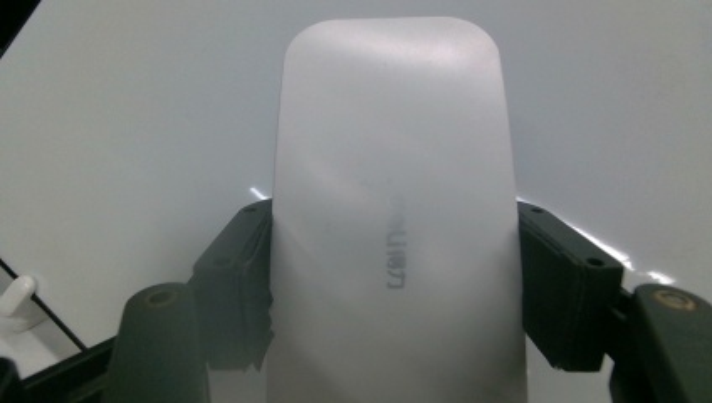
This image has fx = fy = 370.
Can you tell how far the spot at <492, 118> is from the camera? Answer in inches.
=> 3.6 in
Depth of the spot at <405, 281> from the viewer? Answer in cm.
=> 8.3 cm
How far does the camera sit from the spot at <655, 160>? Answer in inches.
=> 7.0 in
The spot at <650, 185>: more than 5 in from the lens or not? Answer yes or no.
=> Yes
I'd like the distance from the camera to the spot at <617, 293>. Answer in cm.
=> 6.7 cm
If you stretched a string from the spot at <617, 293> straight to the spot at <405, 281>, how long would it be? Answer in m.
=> 0.040 m
